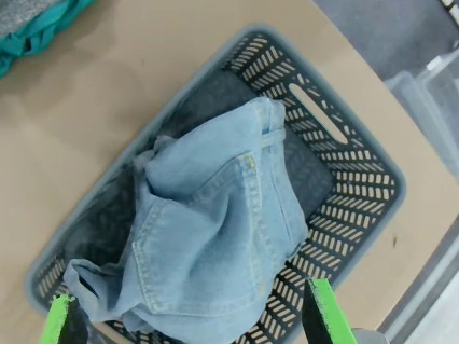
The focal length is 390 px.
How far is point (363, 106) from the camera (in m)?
0.483
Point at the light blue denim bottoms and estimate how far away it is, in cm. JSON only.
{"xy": [214, 235], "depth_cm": 30.9}
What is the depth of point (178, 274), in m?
0.299
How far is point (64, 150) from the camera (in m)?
0.372
